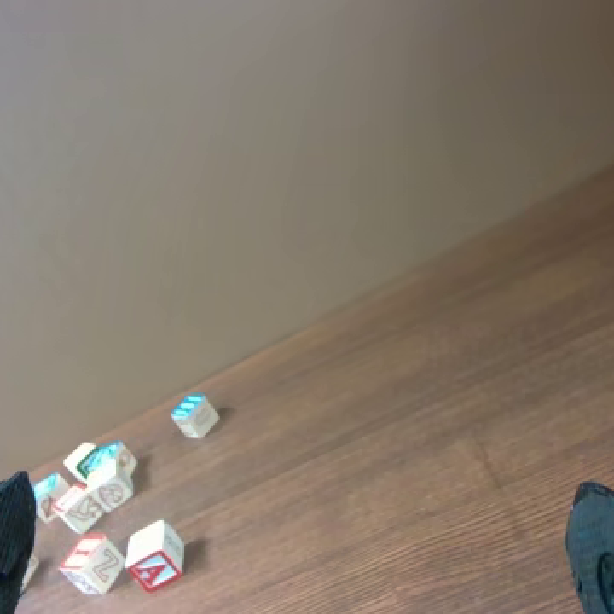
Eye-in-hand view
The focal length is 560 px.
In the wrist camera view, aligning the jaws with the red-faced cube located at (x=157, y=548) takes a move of 10.0 centimetres left and 23.7 centimetres down.
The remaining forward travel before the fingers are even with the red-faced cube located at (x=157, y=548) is 20.2 centimetres.
